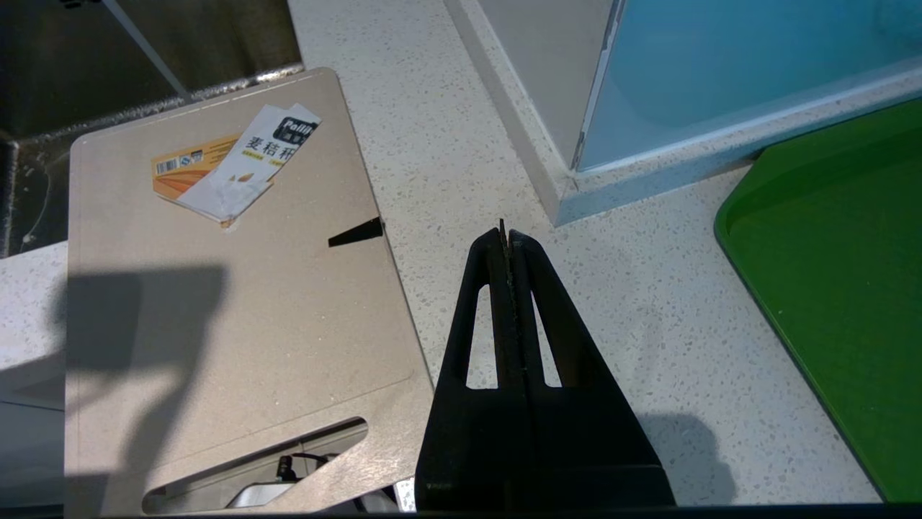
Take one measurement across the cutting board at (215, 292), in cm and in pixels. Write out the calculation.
Real size ≈ 27.4 cm
Endpoints: (66, 297), (402, 287)
Size in pixels = √((402 - 66)² + (297 - 287)²) = 336 px
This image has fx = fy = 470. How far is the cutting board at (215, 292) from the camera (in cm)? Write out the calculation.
Distance from the camera = focal length · real size / size in pixels = 470 · 27.4 / 336 = 38.3 cm
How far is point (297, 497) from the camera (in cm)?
30.8
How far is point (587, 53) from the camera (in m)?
0.261
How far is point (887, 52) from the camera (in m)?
0.334
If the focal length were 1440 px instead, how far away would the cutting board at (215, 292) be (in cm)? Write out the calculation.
Distance from the camera = focal length · real size / size in pixels = 1440 · 27.4 / 336 = 117.4 cm
